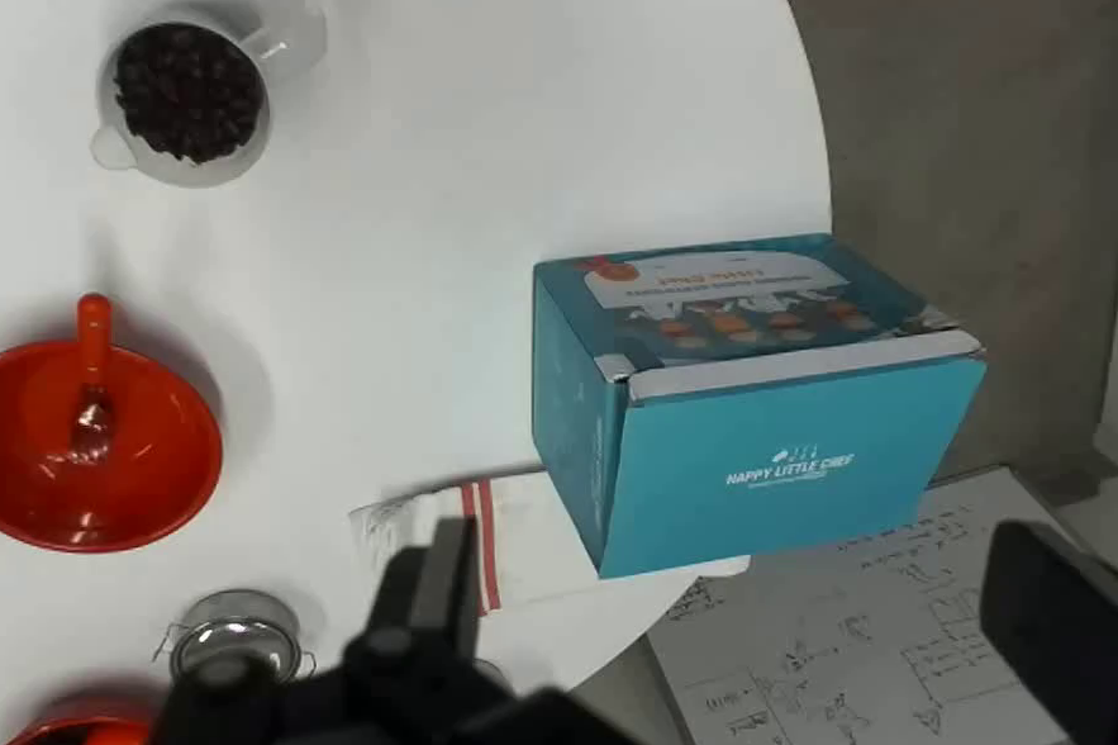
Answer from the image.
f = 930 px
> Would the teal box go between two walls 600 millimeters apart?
yep
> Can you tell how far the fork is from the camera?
519 millimeters
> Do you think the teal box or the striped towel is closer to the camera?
the teal box
